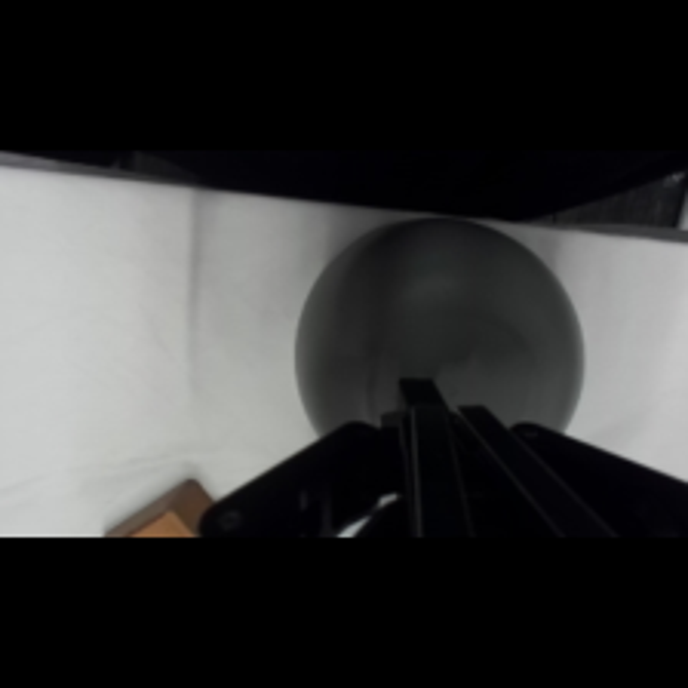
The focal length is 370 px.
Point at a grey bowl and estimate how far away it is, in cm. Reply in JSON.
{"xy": [465, 305], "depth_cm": 17.4}
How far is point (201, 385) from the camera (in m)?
0.247
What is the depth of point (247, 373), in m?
0.244
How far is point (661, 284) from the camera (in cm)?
22.7
